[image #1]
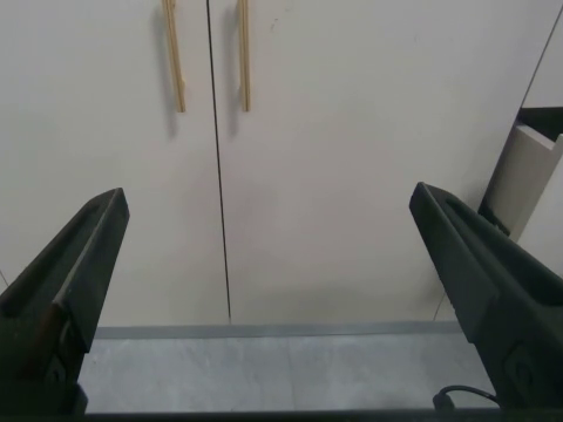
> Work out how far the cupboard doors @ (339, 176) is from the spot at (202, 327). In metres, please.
0.443 m.
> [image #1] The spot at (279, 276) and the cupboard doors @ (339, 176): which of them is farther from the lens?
The spot at (279, 276).
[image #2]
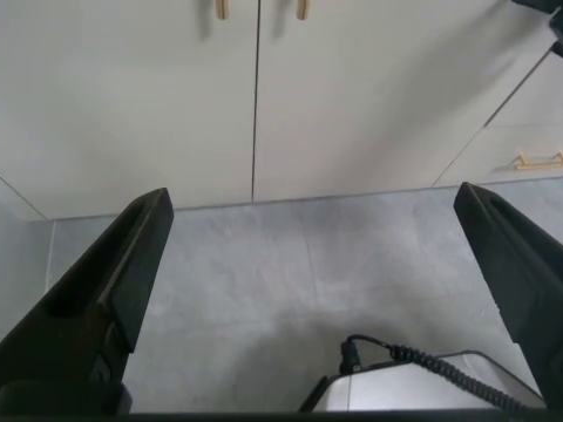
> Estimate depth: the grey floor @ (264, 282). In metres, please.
0.811 m.
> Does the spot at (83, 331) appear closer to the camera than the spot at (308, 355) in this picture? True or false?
True.
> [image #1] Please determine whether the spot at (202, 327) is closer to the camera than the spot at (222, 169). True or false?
False.
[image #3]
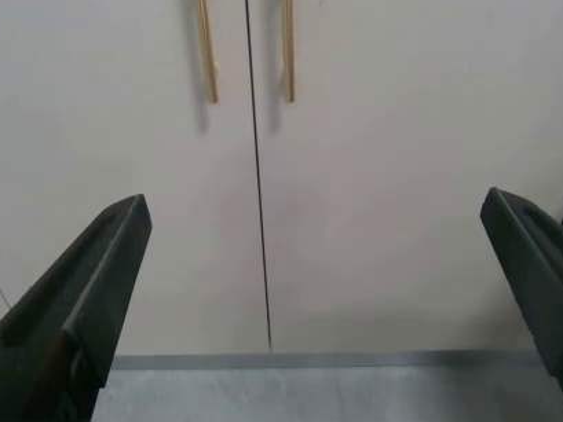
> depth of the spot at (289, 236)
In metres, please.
0.596 m.
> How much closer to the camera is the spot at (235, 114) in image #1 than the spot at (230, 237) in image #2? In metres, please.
0.364 m.
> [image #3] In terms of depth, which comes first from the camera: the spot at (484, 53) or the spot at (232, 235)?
The spot at (484, 53).
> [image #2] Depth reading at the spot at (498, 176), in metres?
0.873 m.
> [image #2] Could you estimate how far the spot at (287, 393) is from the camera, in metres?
0.713 m.
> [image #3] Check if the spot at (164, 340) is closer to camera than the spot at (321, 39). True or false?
False.
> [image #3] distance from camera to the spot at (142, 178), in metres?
0.537 m.
